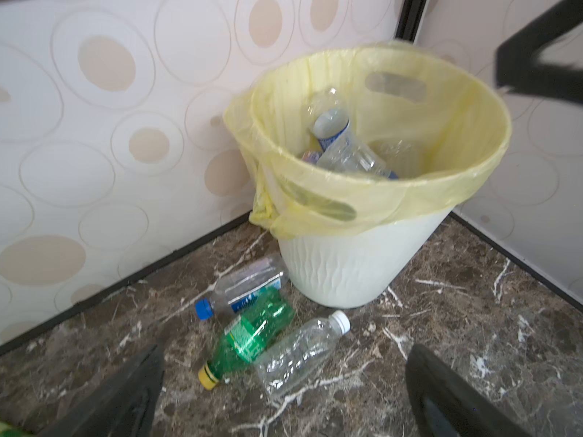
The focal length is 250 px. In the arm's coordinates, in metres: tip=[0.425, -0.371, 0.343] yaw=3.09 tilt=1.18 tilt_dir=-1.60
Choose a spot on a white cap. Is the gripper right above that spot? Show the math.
White cap: pixel (337, 317)
Spot straight below the gripper: (291, 423)
Gap right in the image ≈ 0.076 m
Gap up in the image ≈ 0.120 m
Image right, in the arm's axes = (cos(yaw), sin(yaw)) = (cos(3.09), sin(3.09)) = (-0.999, 0.052)
Image up, in the arm's axes = (-sin(yaw), cos(yaw)) = (-0.052, -0.999)
Move = gap right × image right + gap up × image up = 0.076 × (-0.999, 0.052) + 0.120 × (-0.052, -0.999) = (-0.082, -0.116) m
Goal = tip + move = (0.425, -0.371) + (-0.082, -0.116) = (0.343, -0.487) m
Length of the move = √((-0.082)² + (-0.116)²) = 0.142 m
Lined up (within 0.02 m)? 0.142 ≥ 0.02, so no
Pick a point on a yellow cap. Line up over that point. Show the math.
Yellow cap: pixel (208, 381)
Spot straight below the gripper: (291, 423)
Gap right in the image ≈ -0.116 m
Gap up in the image ≈ 0.043 m
Image right, in the arm's axes = (cos(yaw), sin(yaw)) = (cos(3.09), sin(3.09)) = (-0.999, 0.052)
Image up, in the arm's axes = (-sin(yaw), cos(yaw)) = (-0.052, -0.999)
Move = gap right × image right + gap up × image up = -0.116 × (-0.999, 0.052) + 0.043 × (-0.052, -0.999) = (0.114, -0.049) m
Goal = tip + move = (0.425, -0.371) + (0.114, -0.049) = (0.539, -0.420) m
Length of the move = √(0.114² + (-0.049)²) = 0.124 m
Lined up before moving (within 0.02 m)? 0.124 ≥ 0.02, so no
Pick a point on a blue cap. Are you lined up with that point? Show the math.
Blue cap: pixel (203, 310)
Spot straight below the gripper: (291, 423)
Gap right in the image ≈ -0.138 m
Gap up in the image ≈ 0.134 m
Image right, in the arm's axes = (cos(yaw), sin(yaw)) = (cos(3.09), sin(3.09)) = (-0.999, 0.052)
Image up, in the arm's axes = (-sin(yaw), cos(yaw)) = (-0.052, -0.999)
Move = gap right × image right + gap up × image up = -0.138 × (-0.999, 0.052) + 0.134 × (-0.052, -0.999) = (0.131, -0.141) m
Goal = tip + move = (0.425, -0.371) + (0.131, -0.141) = (0.556, -0.512) m
Length of the move = √(0.131² + (-0.141)²) = 0.192 m
Lined up (within 0.02 m)? 0.192 ≥ 0.02, so no
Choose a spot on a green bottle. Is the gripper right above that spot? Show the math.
Green bottle: pixel (249, 333)
Spot straight below the gripper: (291, 423)
Gap right in the image ≈ -0.057 m
Gap up in the image ≈ 0.093 m
Image right, in the arm's axes = (cos(yaw), sin(yaw)) = (cos(3.09), sin(3.09)) = (-0.999, 0.052)
Image up, in the arm's axes = (-sin(yaw), cos(yaw)) = (-0.052, -0.999)
Move = gap right × image right + gap up × image up = -0.057 × (-0.999, 0.052) + 0.093 × (-0.052, -0.999) = (0.052, -0.096) m
Goal = tip + move = (0.425, -0.371) + (0.052, -0.096) = (0.477, -0.467) m
Length of the move = √(0.052² + (-0.096)²) = 0.109 m
Lined up (within 0.02 m)? 0.109 ≥ 0.02, so no
